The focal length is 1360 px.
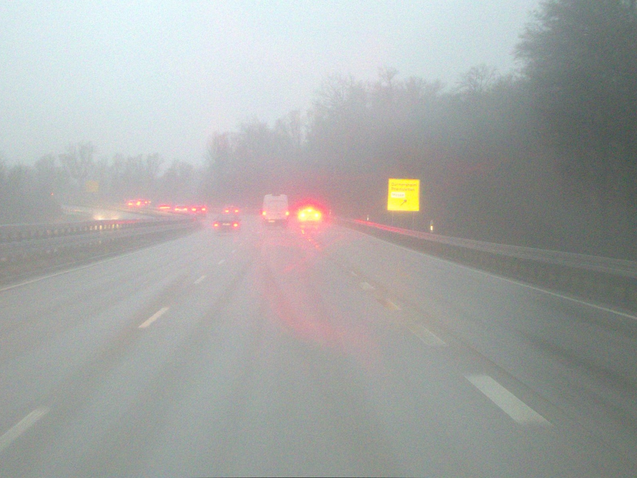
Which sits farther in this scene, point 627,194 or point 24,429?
point 627,194

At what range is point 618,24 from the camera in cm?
3788

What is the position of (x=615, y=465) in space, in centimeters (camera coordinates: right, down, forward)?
(186, 141, 860)

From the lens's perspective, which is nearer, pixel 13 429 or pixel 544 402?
pixel 13 429

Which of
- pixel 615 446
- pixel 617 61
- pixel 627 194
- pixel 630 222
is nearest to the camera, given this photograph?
pixel 615 446

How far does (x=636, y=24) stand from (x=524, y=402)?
28306 mm

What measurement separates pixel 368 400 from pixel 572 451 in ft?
9.14

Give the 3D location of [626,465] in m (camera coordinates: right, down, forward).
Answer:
(1.93, 1.41, 8.58)

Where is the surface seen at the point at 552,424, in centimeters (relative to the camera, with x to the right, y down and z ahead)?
(176, 140, 1034)

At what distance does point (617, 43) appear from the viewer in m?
38.2

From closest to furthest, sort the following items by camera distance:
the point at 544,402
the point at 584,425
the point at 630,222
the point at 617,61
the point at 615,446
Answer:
the point at 615,446 < the point at 584,425 < the point at 544,402 < the point at 617,61 < the point at 630,222

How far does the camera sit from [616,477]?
8378 mm

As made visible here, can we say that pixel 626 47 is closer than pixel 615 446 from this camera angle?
No

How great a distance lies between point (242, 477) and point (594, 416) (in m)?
3.58

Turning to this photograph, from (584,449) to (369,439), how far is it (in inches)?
58.7

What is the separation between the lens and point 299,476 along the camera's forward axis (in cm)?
830

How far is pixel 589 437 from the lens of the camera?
9758 millimetres

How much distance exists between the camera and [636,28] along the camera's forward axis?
37.6m

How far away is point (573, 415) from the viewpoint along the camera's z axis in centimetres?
1065

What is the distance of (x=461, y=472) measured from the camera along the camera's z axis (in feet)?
27.3

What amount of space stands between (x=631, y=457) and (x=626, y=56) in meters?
30.2

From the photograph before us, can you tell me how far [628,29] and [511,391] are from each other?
27.4 metres

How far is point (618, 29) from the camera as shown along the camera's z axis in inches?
1486
